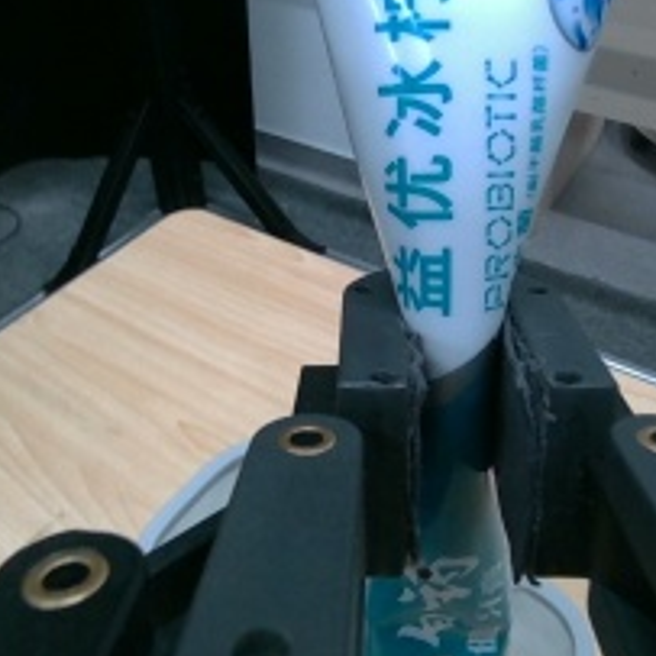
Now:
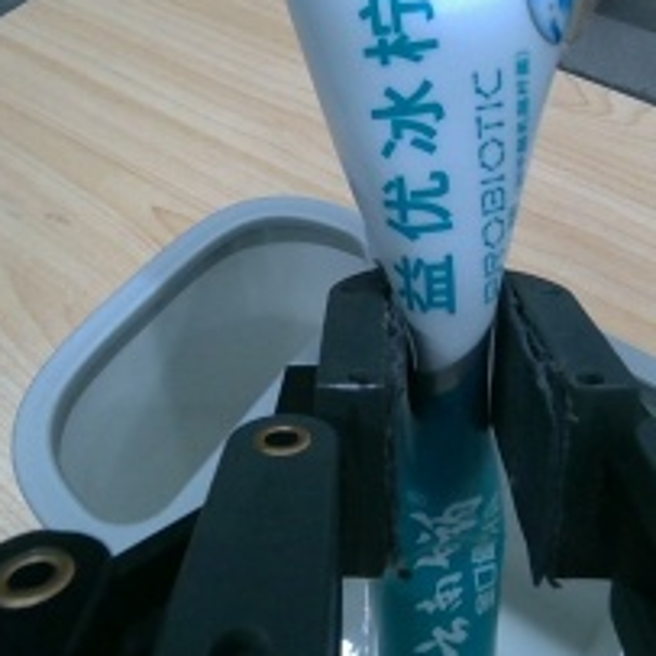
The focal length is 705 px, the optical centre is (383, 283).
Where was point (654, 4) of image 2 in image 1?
[601, 202]
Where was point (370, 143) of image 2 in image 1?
moved
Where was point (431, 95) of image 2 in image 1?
moved
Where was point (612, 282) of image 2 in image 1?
hidden
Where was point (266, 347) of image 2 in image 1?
hidden
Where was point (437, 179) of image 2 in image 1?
moved
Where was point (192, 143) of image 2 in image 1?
[206, 374]
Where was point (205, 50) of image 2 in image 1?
[216, 303]
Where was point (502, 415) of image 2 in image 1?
on the gripper
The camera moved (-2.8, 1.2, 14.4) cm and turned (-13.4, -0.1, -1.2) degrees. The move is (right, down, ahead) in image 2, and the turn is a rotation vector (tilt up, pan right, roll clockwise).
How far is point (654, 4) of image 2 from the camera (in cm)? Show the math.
Same point in image 1: (601, 202)
Lens distortion: small
With the camera's turn undone = (601, 202) rotated by (13.4, 0.1, 1.2) degrees = (618, 32)
Parallax in x = 618 - 654 = -36 px
Pixels from centre = 618 - 383 = 235 px
Depth = (focal length · move right - pixels from centre · move ahead) / parallax = (705 · (-2.8) - 235 · 14.4) / (-36) = (-1974 - 3384) / (-36) = -5358 / (-36) = 148.8 cm
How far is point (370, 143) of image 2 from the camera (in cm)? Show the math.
Same point in image 1: it moved, so can't triangulate
Depth ≈ 7.6 cm
